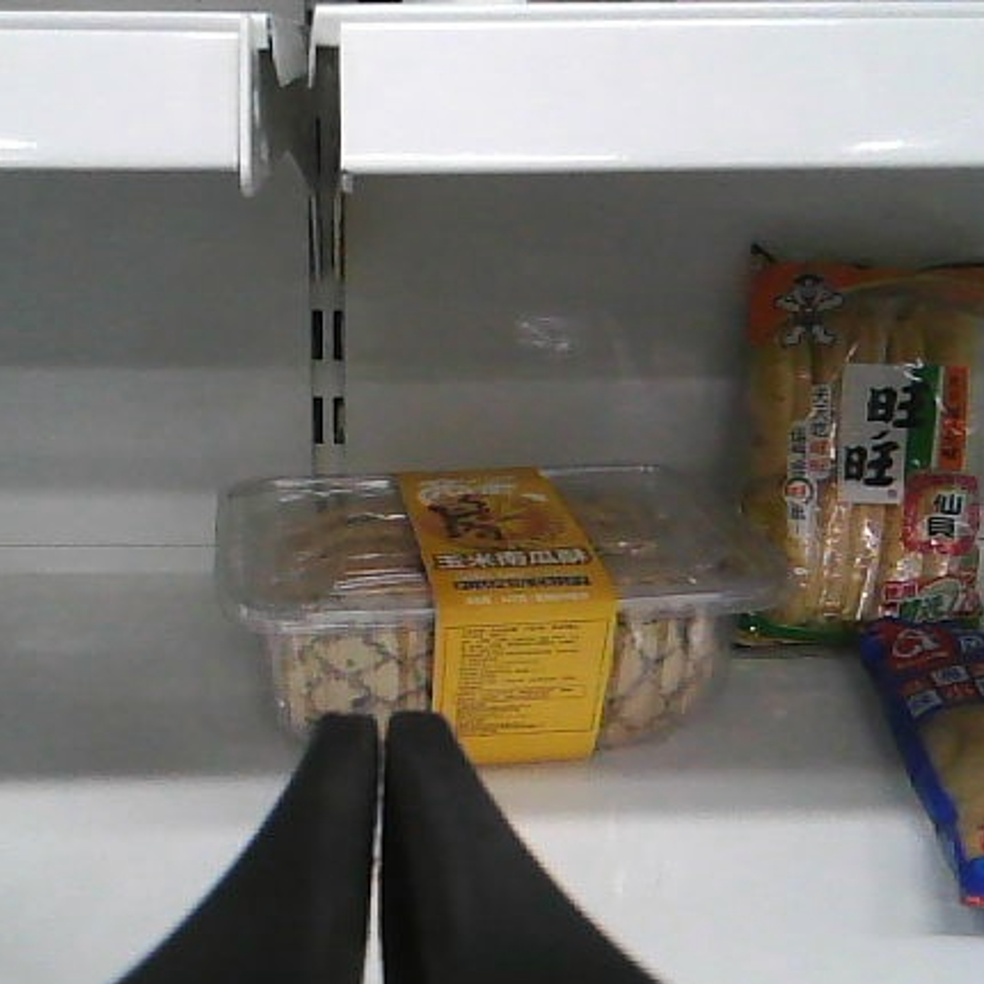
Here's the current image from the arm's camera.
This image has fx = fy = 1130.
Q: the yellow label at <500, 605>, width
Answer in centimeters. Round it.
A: Close to 7 cm.
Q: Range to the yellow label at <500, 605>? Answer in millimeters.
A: 442 mm from the camera.
